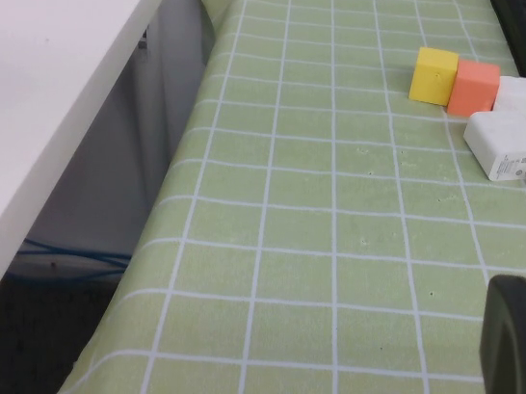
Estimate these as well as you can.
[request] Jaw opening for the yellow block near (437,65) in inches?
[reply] approximately 1.4 inches
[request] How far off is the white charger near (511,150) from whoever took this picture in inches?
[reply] approximately 17.0 inches
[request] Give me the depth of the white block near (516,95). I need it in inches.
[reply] approximately 19.5 inches
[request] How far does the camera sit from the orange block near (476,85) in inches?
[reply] approximately 19.4 inches
